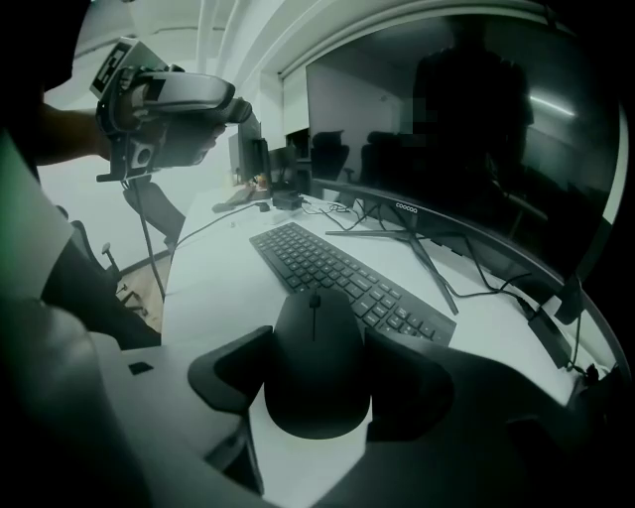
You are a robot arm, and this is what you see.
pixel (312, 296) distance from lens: 12.5 cm.
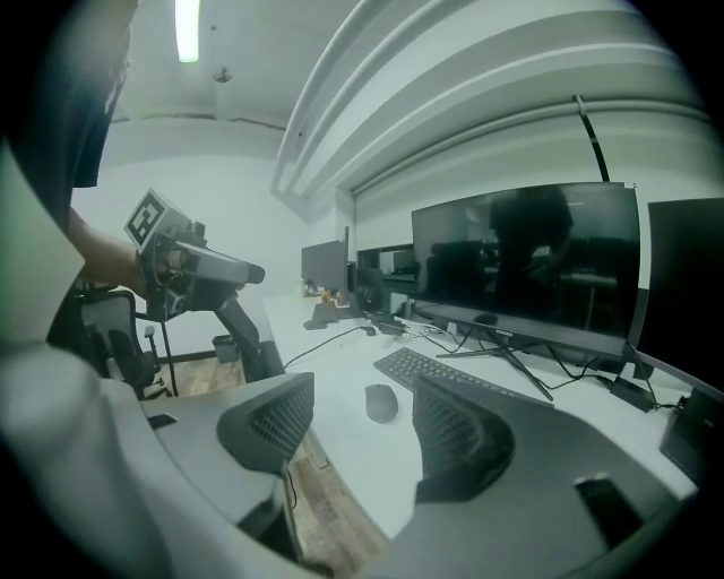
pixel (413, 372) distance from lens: 39.5 cm.
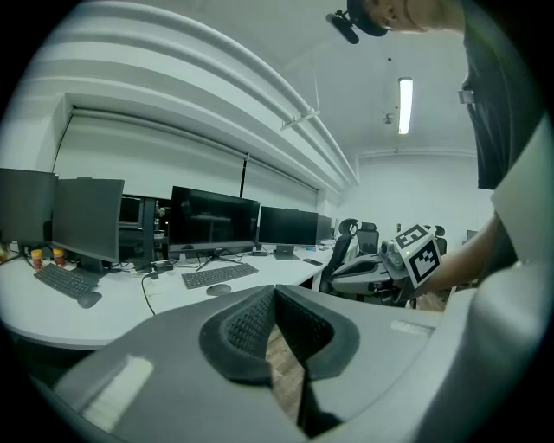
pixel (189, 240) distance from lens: 66.3 cm.
